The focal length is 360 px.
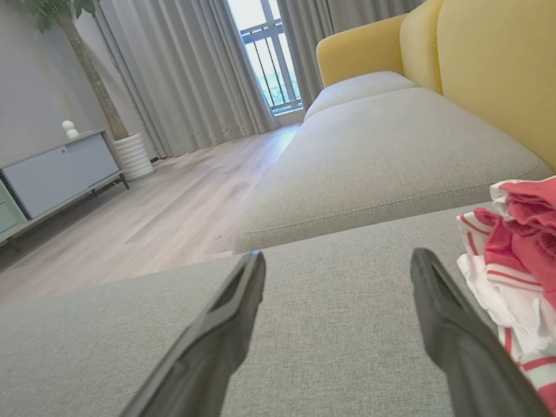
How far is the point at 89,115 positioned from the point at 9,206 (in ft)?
4.586

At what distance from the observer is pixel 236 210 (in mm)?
1834

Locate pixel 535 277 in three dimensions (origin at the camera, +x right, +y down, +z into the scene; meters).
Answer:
(0.167, 0.045, 0.210)

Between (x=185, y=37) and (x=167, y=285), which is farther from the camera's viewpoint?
(x=185, y=37)

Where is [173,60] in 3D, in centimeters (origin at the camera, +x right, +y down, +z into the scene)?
(-100.9, -144.9, 382.5)

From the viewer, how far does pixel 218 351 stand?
3.02 inches

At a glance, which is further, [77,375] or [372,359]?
[77,375]

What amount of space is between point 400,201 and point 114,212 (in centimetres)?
239.4

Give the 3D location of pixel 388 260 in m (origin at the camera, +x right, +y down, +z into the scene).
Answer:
(0.103, 0.048, 0.323)

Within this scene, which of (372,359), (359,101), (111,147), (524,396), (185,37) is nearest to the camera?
(524,396)

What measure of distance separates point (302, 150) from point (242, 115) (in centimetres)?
310.0

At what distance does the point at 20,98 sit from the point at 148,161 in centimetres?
100.2

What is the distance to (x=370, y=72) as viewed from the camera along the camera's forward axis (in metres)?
2.590

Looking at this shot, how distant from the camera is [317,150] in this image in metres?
0.876

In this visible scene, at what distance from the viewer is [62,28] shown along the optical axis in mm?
3121

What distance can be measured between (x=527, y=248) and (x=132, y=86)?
4.279 metres

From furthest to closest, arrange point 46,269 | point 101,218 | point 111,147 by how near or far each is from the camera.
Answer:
point 111,147 → point 101,218 → point 46,269

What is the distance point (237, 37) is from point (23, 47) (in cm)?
168.7

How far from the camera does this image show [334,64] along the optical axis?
2.683 meters

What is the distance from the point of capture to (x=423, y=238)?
1.128ft

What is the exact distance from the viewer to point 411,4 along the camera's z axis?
314.4 cm

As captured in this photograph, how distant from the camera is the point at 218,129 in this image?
13.170 feet

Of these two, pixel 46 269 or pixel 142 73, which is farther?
pixel 142 73
